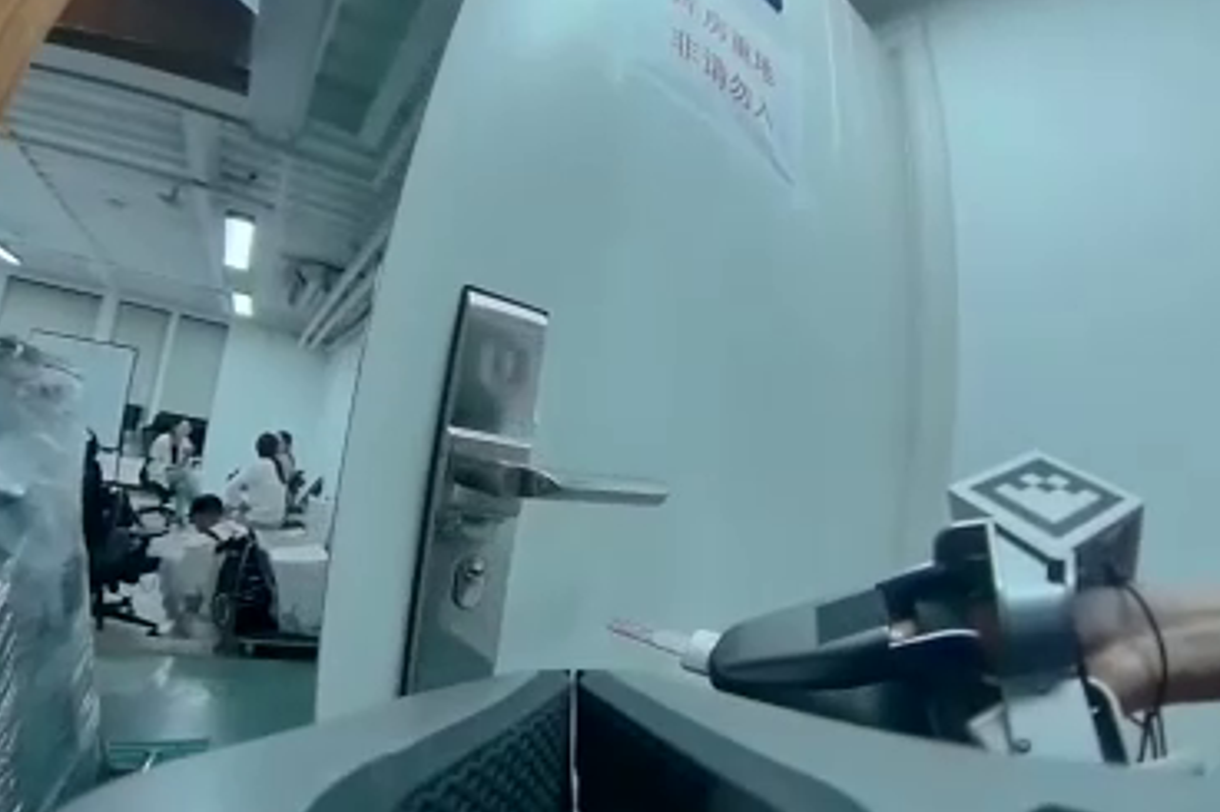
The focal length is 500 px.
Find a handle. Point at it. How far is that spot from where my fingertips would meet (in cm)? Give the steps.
Where the fingertips would meet: at (600, 650), depth: about 11.0 cm
Handle: at (498, 468), depth: about 35.5 cm
Forward = object depth - fingertip depth = 35.5 - 11.0 = 24.5 cm
Right of the fingertips: about -5.6 cm
Down from the fingertips: about -1.9 cm
Distance = sqrt(forward^2 + right^2 + down^2) = sqrt(24.5^2 + (-5.6)^2 + (-1.9)^2) = 25.2 cm
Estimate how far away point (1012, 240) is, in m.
0.690
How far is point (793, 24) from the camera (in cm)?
61.6
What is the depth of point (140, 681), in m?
1.417
